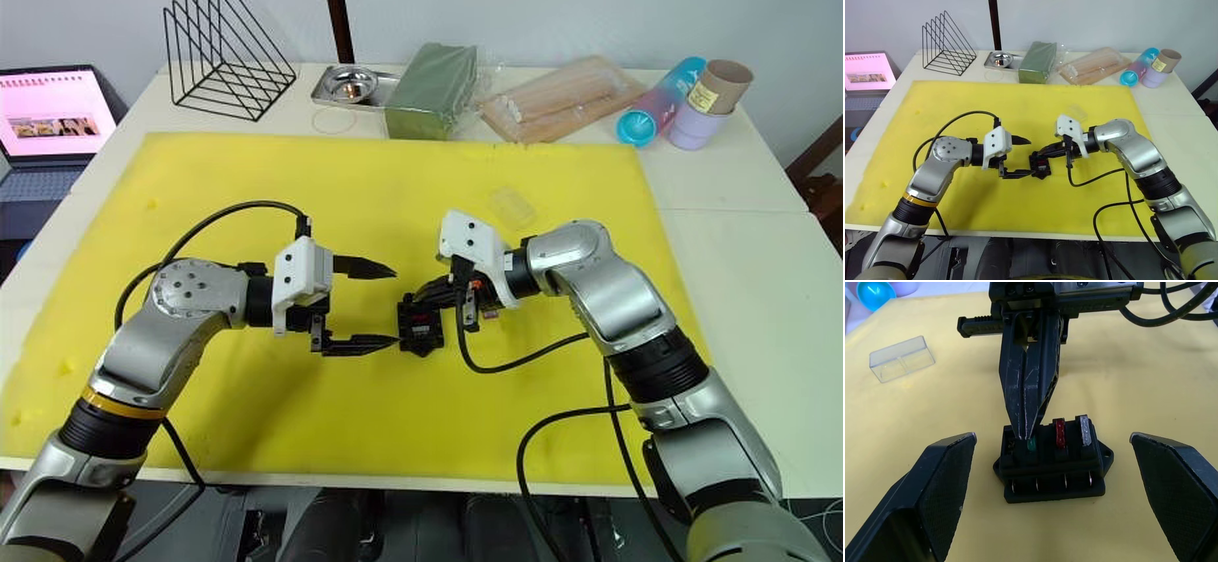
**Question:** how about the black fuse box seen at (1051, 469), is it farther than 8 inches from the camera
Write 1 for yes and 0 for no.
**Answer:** 0

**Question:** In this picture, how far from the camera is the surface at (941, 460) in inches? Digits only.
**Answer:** 2.7

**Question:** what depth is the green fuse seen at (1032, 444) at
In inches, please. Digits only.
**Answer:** 5.5

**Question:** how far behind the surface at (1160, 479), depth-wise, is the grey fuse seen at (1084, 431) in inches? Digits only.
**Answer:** 2.3

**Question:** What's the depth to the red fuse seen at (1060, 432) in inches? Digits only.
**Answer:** 5.4

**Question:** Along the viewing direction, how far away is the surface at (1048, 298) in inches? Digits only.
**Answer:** 5.0

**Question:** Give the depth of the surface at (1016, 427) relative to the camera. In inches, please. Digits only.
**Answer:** 5.0

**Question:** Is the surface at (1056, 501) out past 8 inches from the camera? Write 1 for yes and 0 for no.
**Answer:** 0

